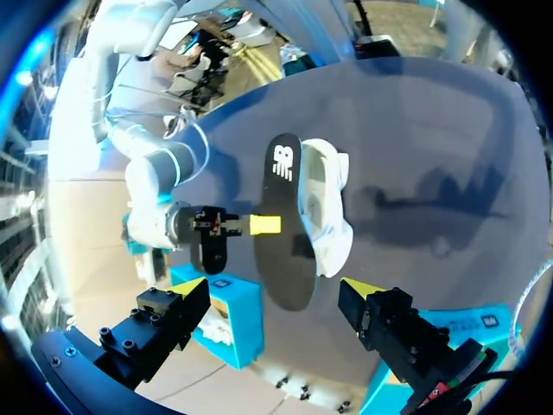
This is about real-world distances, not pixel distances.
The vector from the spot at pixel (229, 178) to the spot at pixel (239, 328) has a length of 47.2 cm.
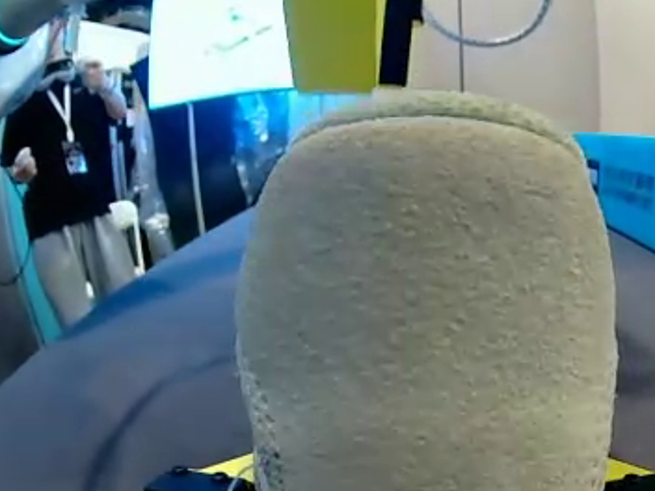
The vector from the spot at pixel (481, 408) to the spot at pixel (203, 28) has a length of 198.3 cm.
